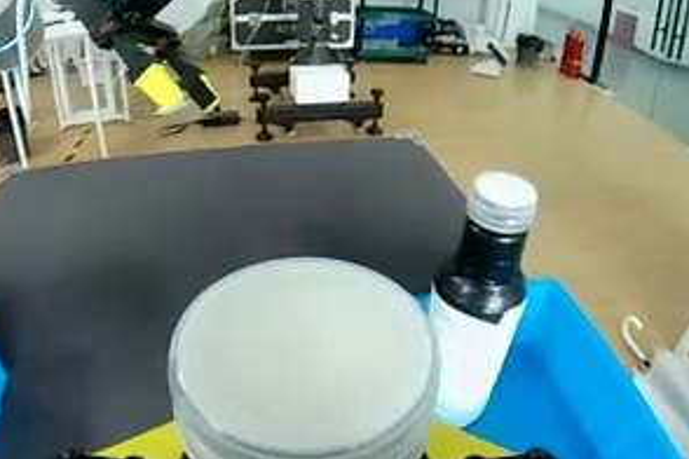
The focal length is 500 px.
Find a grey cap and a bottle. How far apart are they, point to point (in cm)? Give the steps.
Grey cap: at (502, 197), depth ≈ 26.5 cm
Bottle: at (481, 284), depth ≈ 29.1 cm
Difference in the image plane ≈ 5.1 cm
Depth difference = 29.1 − 26.5 = 2.6 cm
Total distance = √(difference in the image plane² + depth difference²) = √(5.1² + 2.6²) = 5.7 cm
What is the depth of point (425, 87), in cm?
329.4
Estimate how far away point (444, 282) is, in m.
0.31
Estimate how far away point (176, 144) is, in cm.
253.2
